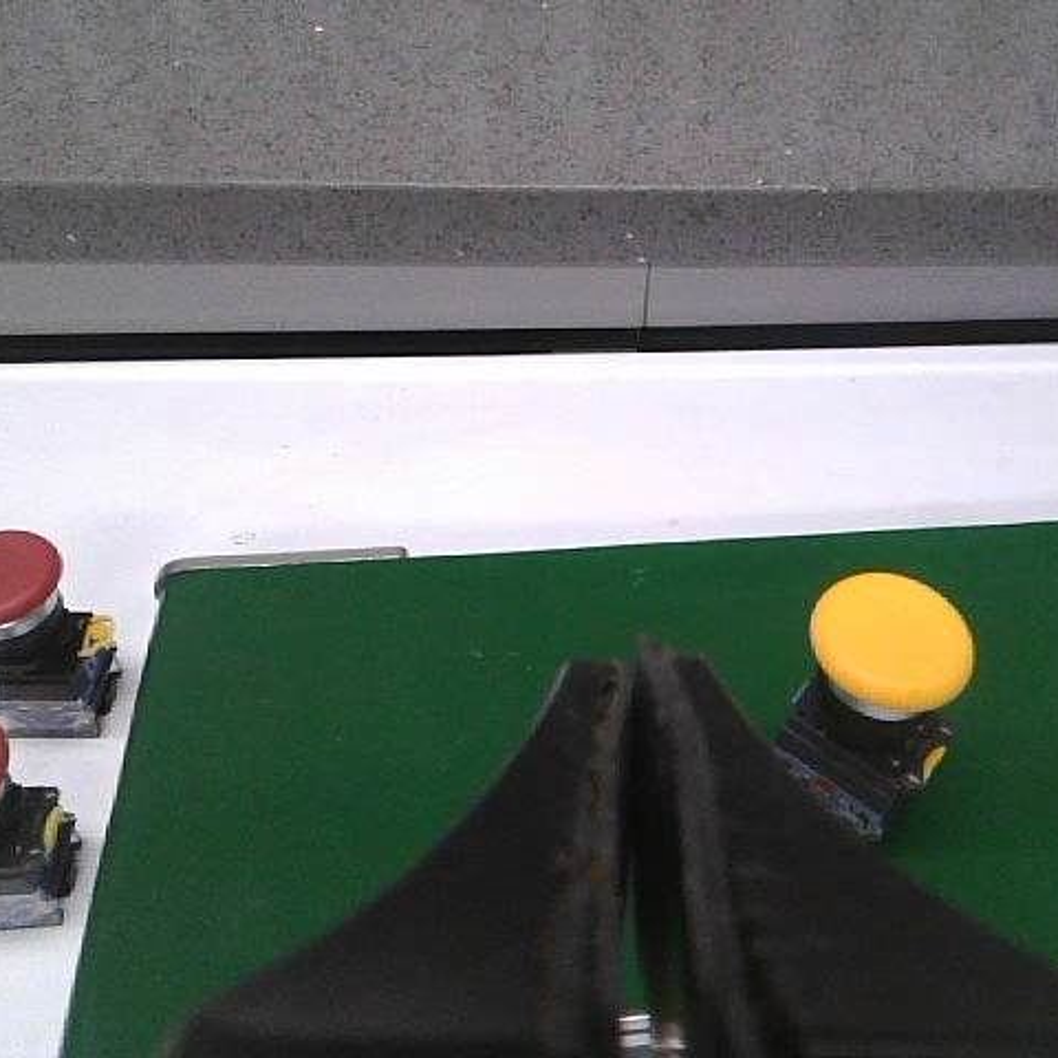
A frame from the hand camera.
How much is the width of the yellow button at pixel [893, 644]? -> Approx. 3.7 cm
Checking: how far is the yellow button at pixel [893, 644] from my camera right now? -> Approx. 24.7 cm
